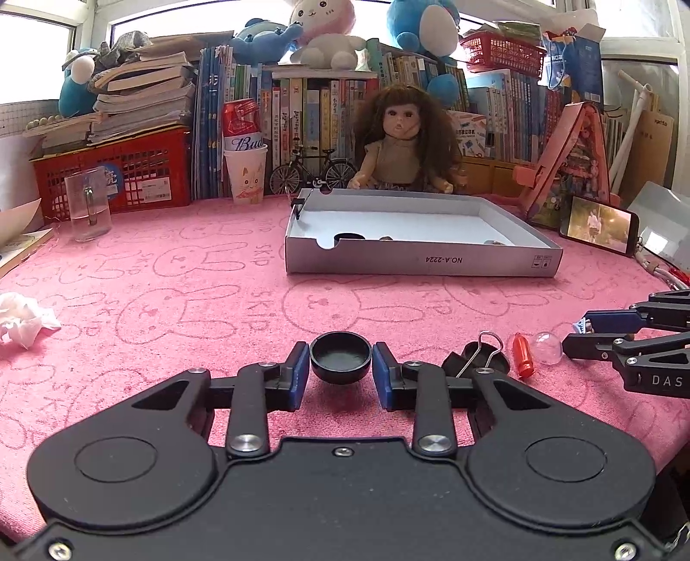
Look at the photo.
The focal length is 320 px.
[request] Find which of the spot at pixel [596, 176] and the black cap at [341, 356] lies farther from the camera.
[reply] The spot at pixel [596, 176].
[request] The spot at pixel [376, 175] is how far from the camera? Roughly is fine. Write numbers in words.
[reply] Five hundred fifty-eight millimetres.
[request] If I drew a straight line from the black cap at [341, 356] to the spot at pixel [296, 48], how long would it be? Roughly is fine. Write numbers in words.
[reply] Seven hundred thirteen millimetres.
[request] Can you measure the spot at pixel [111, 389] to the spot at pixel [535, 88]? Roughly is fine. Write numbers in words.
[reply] Nine hundred forty-five millimetres.
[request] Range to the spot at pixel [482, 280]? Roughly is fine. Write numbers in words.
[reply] Three hundred four millimetres.
